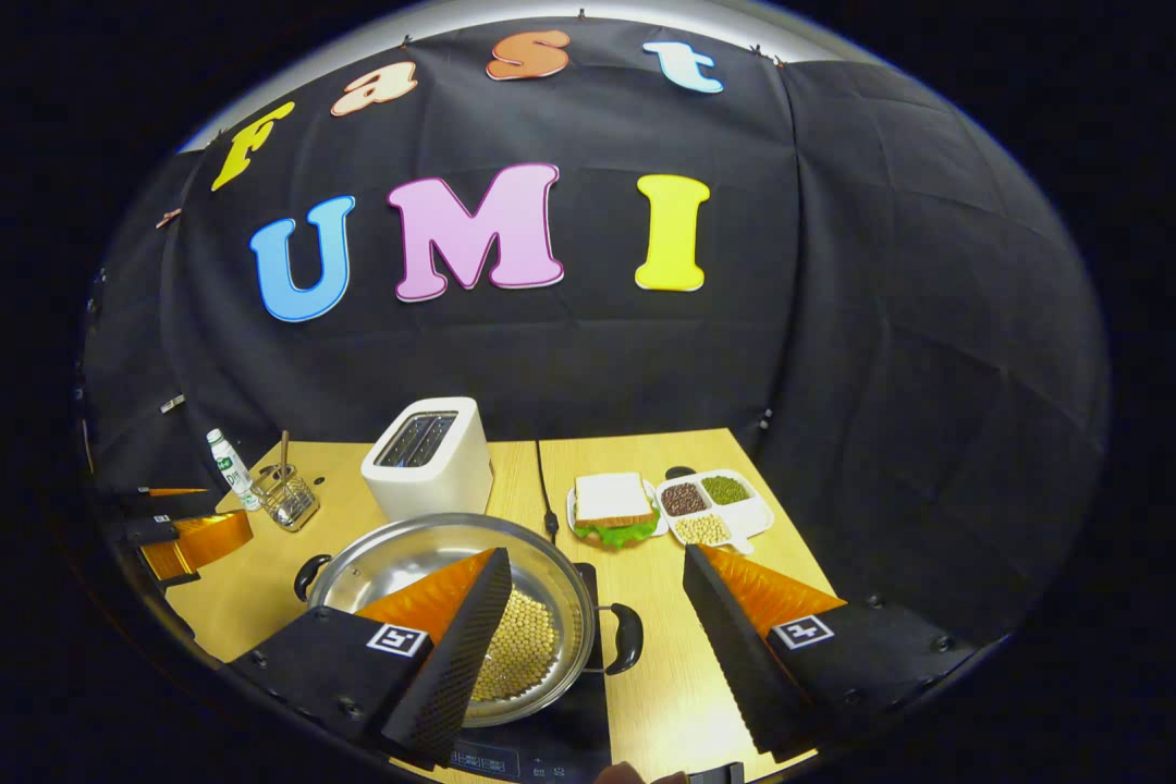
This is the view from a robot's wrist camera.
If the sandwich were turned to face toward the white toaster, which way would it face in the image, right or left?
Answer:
Left.
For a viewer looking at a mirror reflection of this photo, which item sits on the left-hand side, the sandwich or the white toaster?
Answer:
The sandwich.
